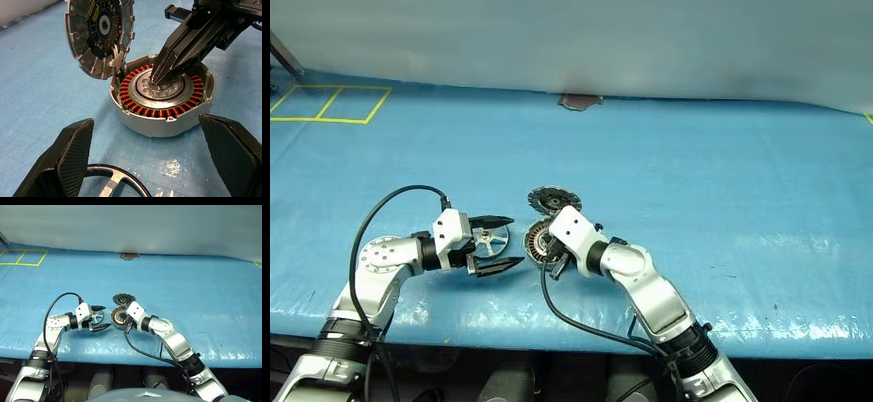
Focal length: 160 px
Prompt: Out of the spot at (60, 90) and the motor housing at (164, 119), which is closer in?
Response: the motor housing at (164, 119)

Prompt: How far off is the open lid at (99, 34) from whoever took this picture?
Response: 134 mm

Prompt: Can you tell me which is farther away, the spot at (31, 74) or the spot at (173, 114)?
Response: the spot at (31, 74)

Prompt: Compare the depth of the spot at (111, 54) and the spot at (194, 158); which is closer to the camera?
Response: the spot at (194, 158)

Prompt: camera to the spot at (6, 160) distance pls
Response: 147 mm

